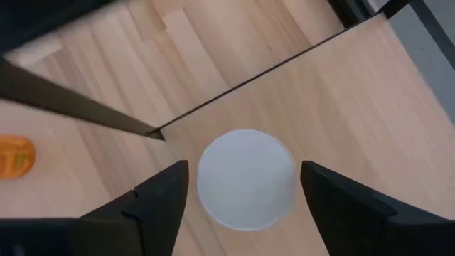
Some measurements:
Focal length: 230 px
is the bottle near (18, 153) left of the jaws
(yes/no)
Yes
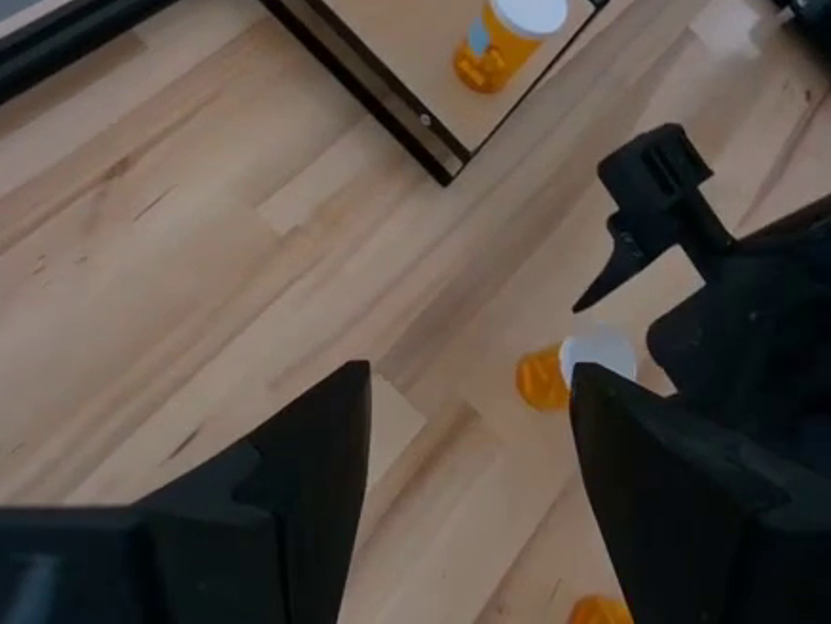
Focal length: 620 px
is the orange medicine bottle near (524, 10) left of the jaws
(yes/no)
No
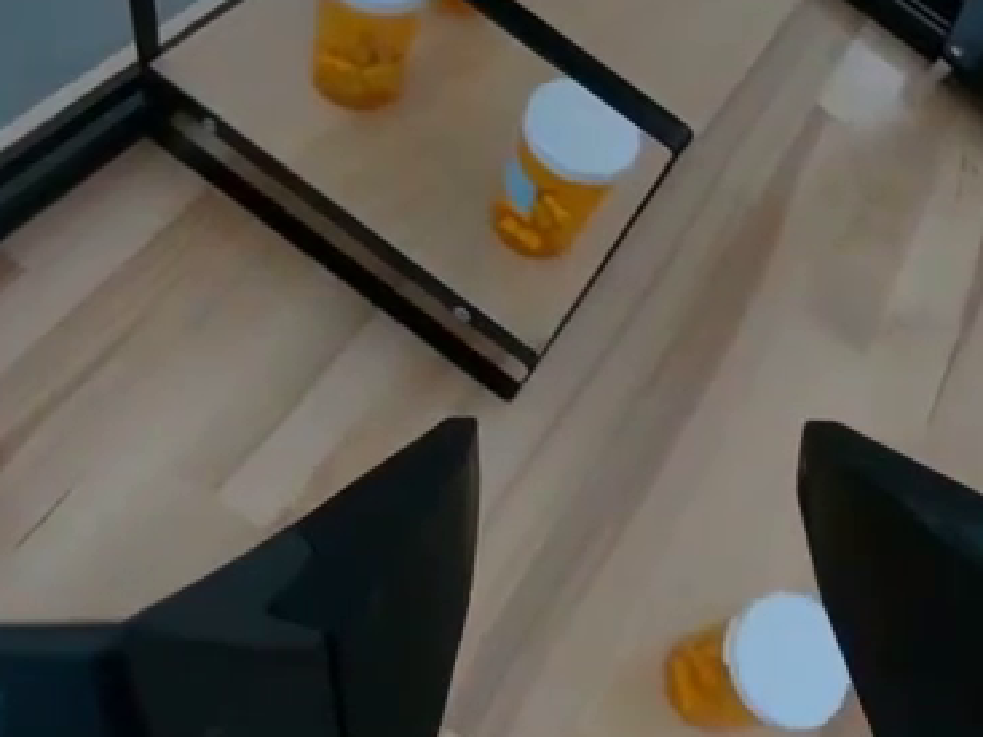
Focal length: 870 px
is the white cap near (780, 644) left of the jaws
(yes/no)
No
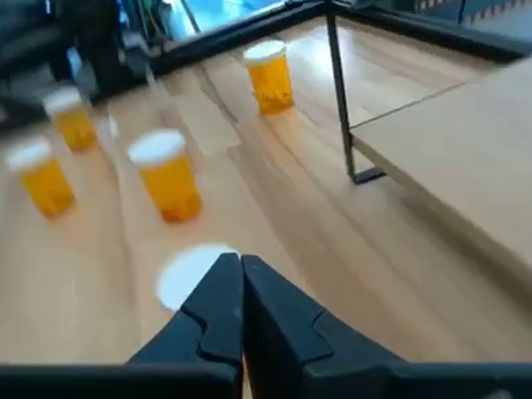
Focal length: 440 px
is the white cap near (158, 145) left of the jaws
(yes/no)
Yes
